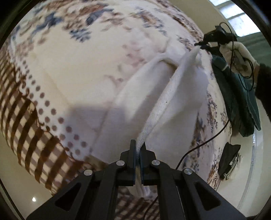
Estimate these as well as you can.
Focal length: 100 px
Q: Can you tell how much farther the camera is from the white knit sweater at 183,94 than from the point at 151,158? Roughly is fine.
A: 196 mm.
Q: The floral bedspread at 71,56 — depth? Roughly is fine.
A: 153 mm.
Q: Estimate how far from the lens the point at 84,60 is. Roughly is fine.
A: 168 mm.
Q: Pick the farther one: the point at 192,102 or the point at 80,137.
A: The point at 192,102.
